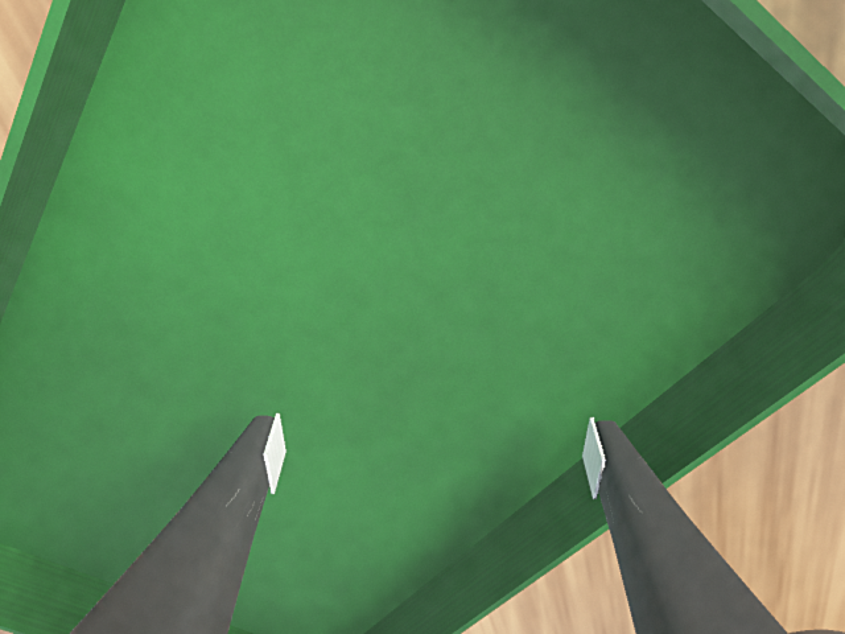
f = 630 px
Q: Does the spot at pixel (810, 17) lie on the left-hand or right-hand side of the gripper?
A: From what I can see, right.
Q: Does the tray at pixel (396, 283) lie on the left-hand or right-hand side of the gripper?
A: From what I can see, left.
Q: Does the spot at pixel (650, 349) lie on the left-hand or right-hand side of the gripper?
A: From what I can see, right.
Q: Does the spot at pixel (89, 288) lie on the left-hand or right-hand side of the gripper?
A: From what I can see, left.
Q: How far forward until the jaws are level with the tray?
A: Looks like 0.021 metres.
Q: What is the depth gap between the gripper fingertips and the spot at pixel (89, 288), along the approach direction only?
A: Around 0.021 metres forward.
